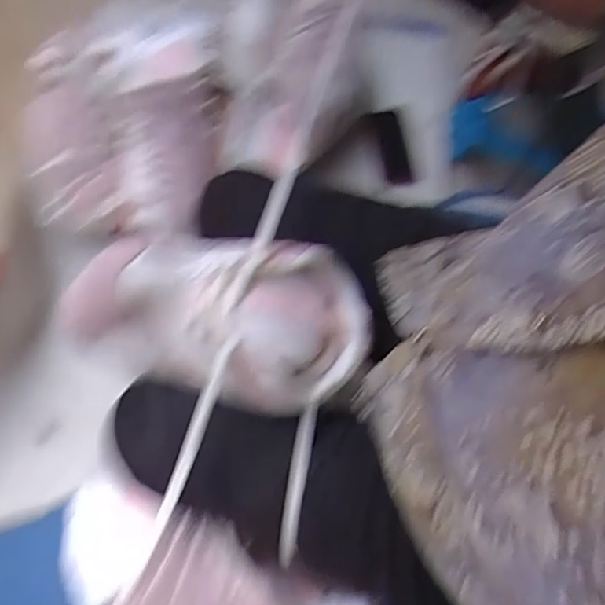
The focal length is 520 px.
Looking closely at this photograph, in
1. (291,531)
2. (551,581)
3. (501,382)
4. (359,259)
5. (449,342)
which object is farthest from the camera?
(359,259)

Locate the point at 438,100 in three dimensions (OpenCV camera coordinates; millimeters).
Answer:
(294, -437, 1125)

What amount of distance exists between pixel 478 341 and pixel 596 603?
12.8cm

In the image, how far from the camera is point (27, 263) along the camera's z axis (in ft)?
2.880

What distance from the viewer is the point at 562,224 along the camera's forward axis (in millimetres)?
288

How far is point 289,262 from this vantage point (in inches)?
16.05

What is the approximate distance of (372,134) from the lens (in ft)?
3.445

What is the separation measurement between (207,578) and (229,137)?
0.713 m

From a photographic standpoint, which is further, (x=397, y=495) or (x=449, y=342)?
(x=397, y=495)

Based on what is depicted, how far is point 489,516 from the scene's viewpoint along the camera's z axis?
260 mm

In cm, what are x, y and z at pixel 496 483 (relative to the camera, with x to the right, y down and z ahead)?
(9.7, 9.0, 25.9)

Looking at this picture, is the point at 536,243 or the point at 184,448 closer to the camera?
the point at 536,243

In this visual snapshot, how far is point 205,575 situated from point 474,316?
510 millimetres

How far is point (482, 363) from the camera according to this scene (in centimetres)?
28.3

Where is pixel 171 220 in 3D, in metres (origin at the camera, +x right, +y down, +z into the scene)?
(-0.230, -0.145, 0.917)

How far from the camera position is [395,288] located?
0.468 meters

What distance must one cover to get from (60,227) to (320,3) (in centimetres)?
63.5

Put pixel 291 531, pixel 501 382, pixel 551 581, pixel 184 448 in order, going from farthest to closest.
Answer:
pixel 291 531
pixel 184 448
pixel 501 382
pixel 551 581

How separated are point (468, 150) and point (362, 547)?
0.797 meters

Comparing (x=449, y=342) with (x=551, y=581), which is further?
(x=449, y=342)

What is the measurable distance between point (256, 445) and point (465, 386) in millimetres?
211

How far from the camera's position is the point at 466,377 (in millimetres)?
290

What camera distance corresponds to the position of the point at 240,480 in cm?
45.4
